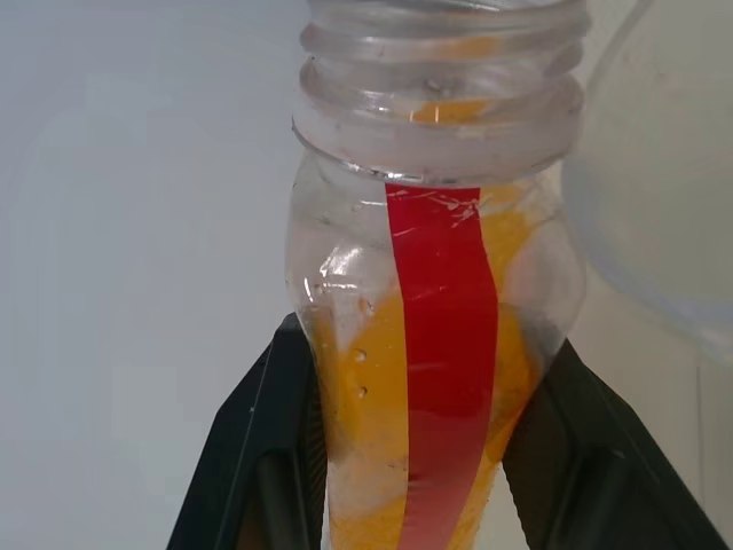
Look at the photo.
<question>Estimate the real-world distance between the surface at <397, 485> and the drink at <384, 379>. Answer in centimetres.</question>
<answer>About 2.1 centimetres</answer>
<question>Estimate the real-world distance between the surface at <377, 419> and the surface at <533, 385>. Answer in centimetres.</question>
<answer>About 2.3 centimetres</answer>
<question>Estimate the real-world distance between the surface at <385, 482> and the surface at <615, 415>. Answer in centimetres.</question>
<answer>About 3.6 centimetres</answer>
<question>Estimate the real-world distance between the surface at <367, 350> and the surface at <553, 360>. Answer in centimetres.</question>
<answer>About 2.9 centimetres</answer>
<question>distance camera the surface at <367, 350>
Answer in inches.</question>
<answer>About 2.5 inches</answer>
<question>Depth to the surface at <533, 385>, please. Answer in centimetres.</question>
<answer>About 6.5 centimetres</answer>
